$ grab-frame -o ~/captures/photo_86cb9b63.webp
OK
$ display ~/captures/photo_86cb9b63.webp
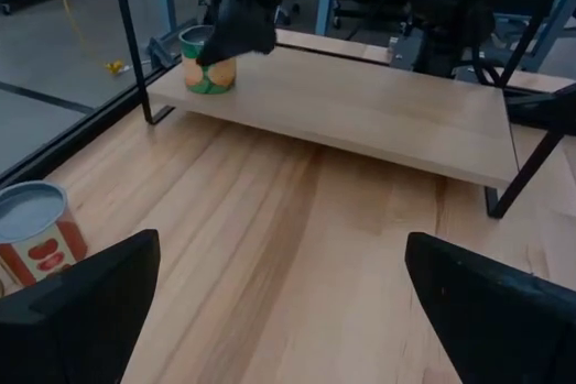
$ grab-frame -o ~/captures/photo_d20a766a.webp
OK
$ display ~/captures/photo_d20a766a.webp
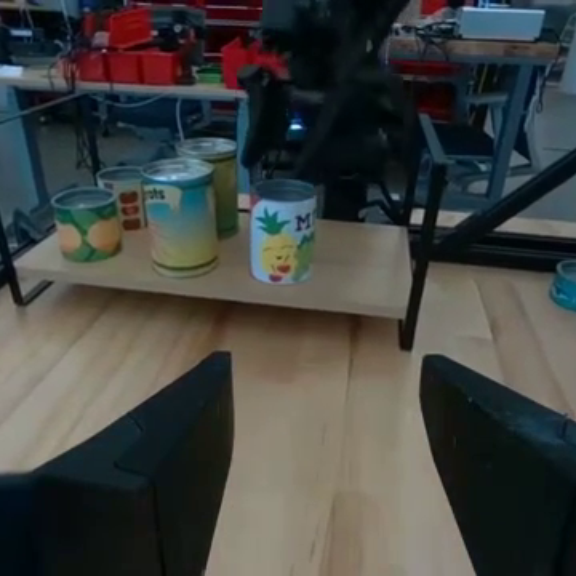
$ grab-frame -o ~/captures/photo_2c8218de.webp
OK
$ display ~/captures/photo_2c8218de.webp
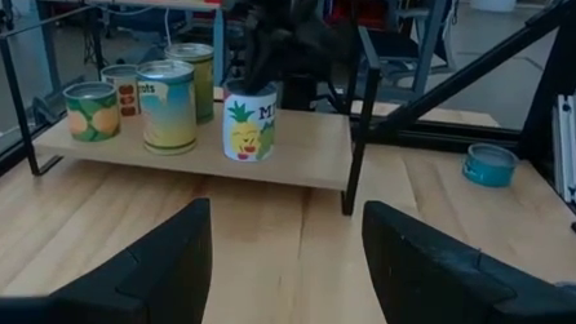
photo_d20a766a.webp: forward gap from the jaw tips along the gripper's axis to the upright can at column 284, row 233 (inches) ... 14
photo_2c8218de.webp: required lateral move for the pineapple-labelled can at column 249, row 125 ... left
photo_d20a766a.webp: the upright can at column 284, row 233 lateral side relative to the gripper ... left
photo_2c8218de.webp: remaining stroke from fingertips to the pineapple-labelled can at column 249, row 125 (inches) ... 14
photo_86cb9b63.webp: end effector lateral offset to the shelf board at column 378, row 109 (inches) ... 5 to the right
